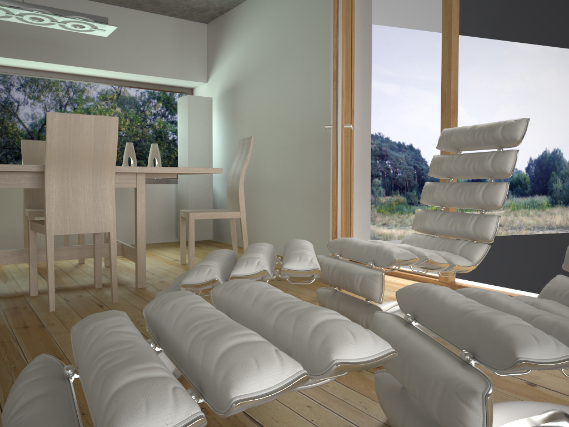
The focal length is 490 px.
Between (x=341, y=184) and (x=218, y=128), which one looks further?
(x=218, y=128)

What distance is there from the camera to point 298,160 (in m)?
4.19

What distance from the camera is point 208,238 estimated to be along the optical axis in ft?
17.1

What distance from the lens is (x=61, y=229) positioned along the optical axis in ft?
8.43

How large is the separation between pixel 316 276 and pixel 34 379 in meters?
0.86

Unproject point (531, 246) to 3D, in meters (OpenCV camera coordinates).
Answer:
(1.35, 0.26, 2.69)

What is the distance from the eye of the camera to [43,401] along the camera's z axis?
827mm

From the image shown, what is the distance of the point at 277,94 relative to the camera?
4.43m

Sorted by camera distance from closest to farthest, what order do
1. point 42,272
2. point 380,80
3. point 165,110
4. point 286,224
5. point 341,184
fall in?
point 341,184 → point 42,272 → point 286,224 → point 165,110 → point 380,80

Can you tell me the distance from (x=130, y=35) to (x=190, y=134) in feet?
3.95

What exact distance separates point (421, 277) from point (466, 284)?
1.09 feet

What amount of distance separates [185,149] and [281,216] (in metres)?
1.38

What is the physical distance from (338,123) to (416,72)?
17.0m

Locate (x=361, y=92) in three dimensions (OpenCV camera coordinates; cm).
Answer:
(63, -87, 400)

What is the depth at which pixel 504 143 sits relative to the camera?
7.73 ft

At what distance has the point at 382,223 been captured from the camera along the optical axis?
60.6 ft

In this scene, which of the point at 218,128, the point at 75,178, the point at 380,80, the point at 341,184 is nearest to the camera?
the point at 75,178

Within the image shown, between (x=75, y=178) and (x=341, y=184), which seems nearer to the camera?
(x=75, y=178)

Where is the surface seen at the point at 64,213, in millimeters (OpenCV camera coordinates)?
(-1153, 79, 2585)

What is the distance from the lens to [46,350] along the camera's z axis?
6.38 ft

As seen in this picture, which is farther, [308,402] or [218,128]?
[218,128]

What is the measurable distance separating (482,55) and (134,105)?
392 centimetres

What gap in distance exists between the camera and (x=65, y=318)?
2403 mm
